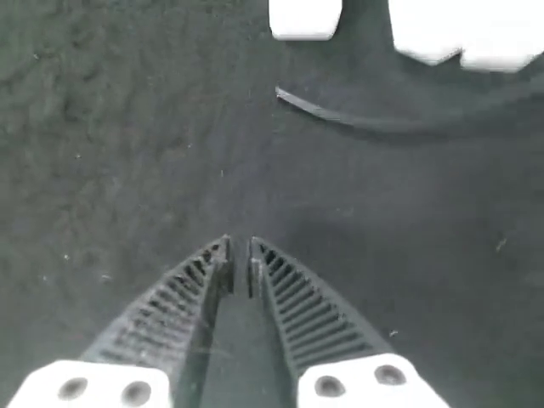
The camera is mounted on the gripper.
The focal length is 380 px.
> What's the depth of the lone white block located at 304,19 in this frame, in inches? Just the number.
6.7
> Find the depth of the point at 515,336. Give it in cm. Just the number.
14.7
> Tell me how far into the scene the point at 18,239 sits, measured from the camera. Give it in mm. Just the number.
154
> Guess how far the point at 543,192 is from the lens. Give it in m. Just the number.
0.161
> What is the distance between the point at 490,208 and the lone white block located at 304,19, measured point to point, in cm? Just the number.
11.2
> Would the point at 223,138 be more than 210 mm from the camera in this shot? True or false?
False.
